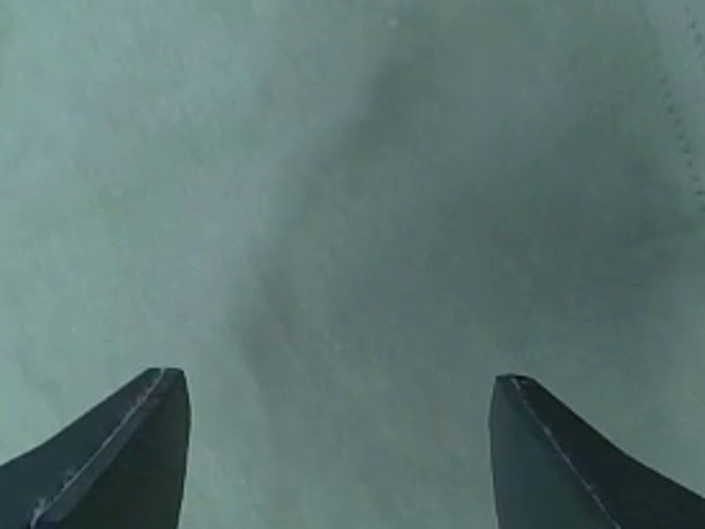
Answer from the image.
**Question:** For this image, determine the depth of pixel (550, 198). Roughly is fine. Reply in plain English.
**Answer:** In camera coordinates, pixel (550, 198) has a depth of 163 millimeters.

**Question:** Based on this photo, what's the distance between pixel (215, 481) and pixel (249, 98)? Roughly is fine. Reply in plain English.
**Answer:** The straight-line distance between pixel (215, 481) and pixel (249, 98) is 72 millimeters.

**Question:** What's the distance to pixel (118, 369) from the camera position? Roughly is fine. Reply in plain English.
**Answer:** The distance from the camera to pixel (118, 369) comes out to 195 millimeters.

